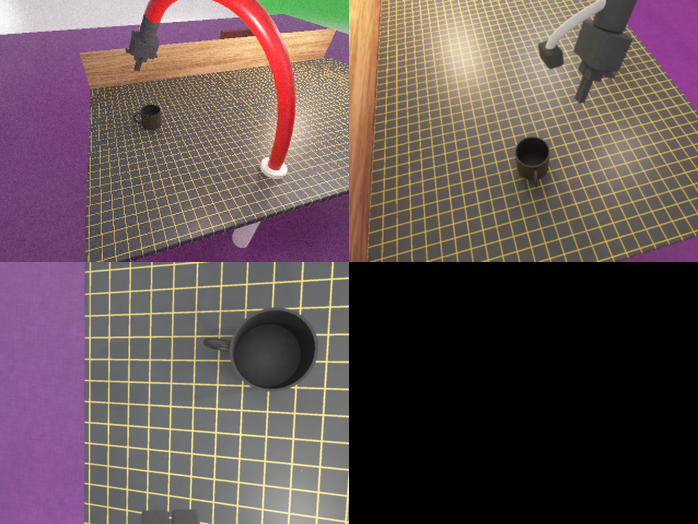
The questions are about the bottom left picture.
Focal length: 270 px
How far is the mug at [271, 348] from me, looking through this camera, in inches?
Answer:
14.3 inches.
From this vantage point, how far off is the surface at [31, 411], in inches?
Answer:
The surface at [31, 411] sits about 47.8 inches away.
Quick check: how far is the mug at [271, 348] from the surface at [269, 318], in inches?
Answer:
My estimate is 1.9 inches.
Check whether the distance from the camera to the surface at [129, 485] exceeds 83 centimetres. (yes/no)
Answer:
no
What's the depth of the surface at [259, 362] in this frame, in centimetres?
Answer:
About 36.7 centimetres from the camera.
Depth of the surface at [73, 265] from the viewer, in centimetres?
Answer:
Somewhere near 111.6 centimetres.
